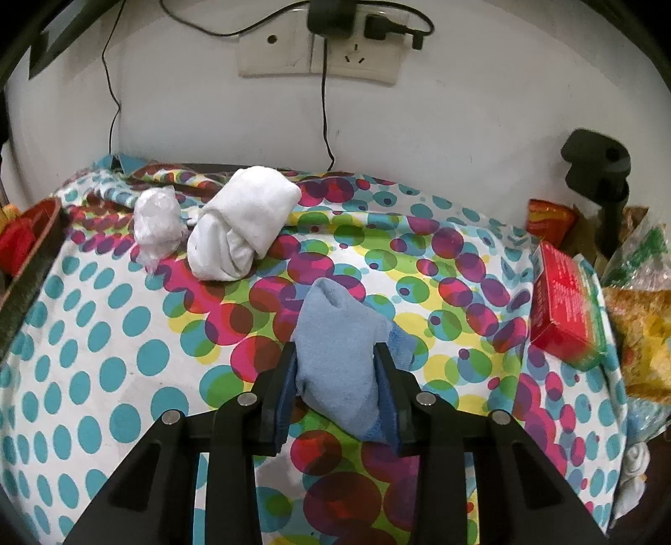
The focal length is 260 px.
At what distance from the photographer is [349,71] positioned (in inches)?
7.38

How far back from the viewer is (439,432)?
0.197 feet

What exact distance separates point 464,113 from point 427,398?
0.853ft

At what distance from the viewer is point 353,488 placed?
0.09 m

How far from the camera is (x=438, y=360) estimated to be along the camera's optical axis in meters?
0.14

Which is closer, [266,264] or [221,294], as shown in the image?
[221,294]

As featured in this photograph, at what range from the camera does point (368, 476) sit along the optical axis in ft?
0.32

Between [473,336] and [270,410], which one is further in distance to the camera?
[473,336]

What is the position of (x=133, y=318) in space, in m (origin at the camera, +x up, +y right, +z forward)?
(-0.023, -0.139, 0.138)

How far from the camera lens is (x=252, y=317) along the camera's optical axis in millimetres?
151

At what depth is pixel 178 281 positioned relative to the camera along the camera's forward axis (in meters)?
0.16

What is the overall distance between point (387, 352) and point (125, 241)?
0.25m

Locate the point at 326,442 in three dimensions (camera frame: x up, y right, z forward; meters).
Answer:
(-0.076, -0.004, 0.107)

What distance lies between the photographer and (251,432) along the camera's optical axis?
66 mm

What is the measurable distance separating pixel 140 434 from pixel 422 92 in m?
0.34

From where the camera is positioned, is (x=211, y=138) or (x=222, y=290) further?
(x=211, y=138)

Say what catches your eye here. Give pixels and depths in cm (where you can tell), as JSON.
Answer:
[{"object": "rolled light-blue sock", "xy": [335, 340], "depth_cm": 11.3}, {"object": "polka-dot tablecloth", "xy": [105, 335]}]

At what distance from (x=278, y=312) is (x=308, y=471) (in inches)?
3.67
